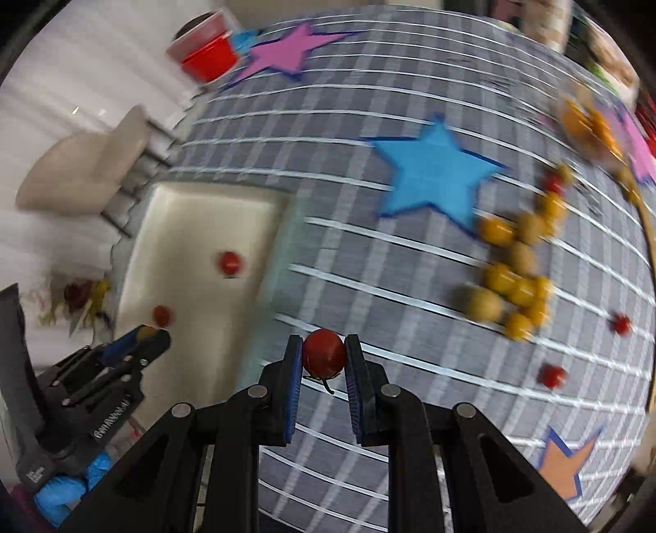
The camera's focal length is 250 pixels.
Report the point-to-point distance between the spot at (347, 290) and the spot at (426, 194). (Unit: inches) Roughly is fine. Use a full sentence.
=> The direct distance between the spot at (347, 290) and the spot at (426, 194) works out to 4 inches.
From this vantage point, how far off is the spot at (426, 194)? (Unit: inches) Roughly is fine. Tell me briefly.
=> The depth at the spot at (426, 194) is 7 inches.
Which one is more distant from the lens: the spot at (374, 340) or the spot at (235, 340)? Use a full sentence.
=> When the spot at (374, 340) and the spot at (235, 340) are compared by camera distance, the farther is the spot at (235, 340).
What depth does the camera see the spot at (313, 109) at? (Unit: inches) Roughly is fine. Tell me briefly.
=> The spot at (313, 109) sits 9 inches from the camera.
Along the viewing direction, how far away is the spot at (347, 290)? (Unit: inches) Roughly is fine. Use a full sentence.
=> Judging by eye, the spot at (347, 290) is 8 inches from the camera.
